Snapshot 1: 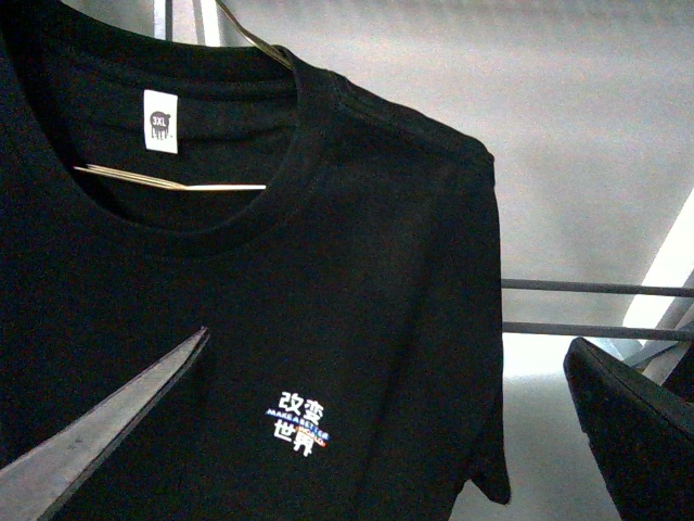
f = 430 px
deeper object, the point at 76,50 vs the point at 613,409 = the point at 76,50
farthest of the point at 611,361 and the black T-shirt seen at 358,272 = the black T-shirt seen at 358,272
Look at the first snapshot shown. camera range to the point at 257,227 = 24.7 cm
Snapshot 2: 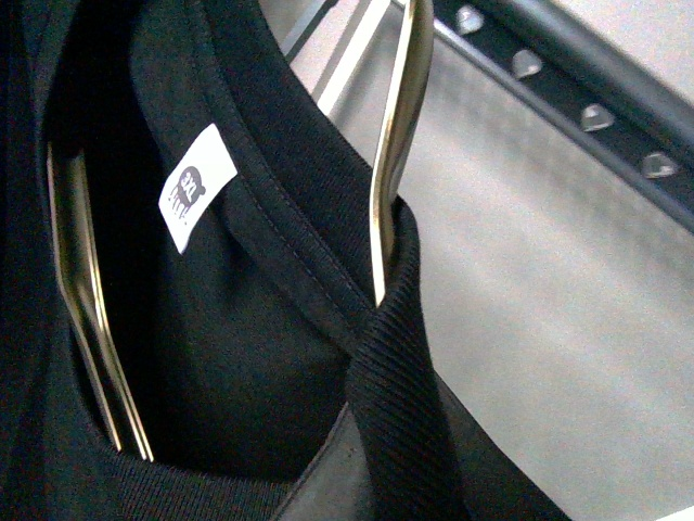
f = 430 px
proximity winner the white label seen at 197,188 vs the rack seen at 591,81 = the white label
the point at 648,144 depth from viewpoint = 30.5 cm
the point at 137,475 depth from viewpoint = 9.2 cm
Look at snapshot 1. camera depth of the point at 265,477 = 30.6 cm
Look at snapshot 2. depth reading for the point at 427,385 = 7.0 cm
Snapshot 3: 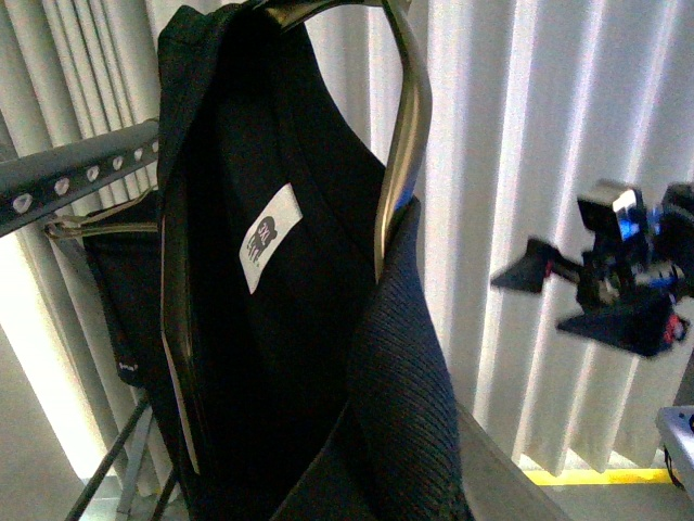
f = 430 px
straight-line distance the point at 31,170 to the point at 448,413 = 48.0 cm
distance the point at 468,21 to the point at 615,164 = 48.5 cm
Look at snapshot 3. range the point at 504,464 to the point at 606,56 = 109.5 cm
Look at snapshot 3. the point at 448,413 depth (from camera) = 6.4 cm
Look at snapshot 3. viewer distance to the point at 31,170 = 40.8 cm
